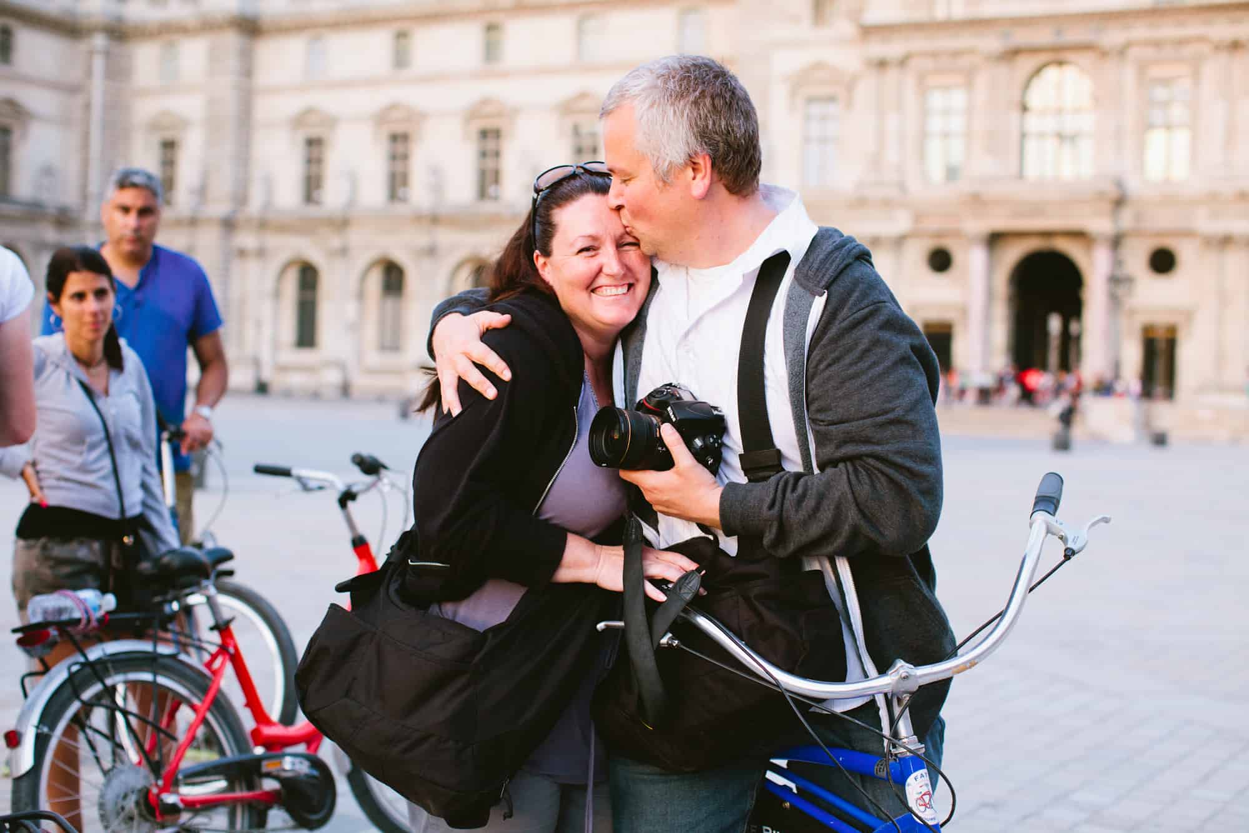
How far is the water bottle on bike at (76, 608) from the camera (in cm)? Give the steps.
Edge pixels: (27, 607), (116, 603)
Physical size ~ 25.0 cm
Apparent size = sqrt((116 - 27)**2 + (607 - 603)**2) = 89 px
Focal length ~ 1350 px
Distance from the camera = focal length * physical size / apparent size = 1350 * 25.0 / 89 = 379.2 cm
